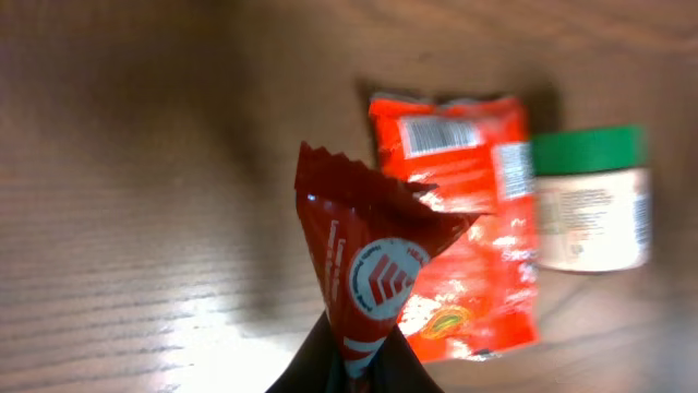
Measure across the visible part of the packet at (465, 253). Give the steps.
Actual span ≈ 16.3 cm
Opposite edges: (445, 103), (480, 359)
Span in pixels = √((480 − 445)² + (359 − 103)²) = 258 px
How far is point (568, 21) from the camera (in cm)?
26.2
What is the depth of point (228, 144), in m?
0.176
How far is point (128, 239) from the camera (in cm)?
16.2
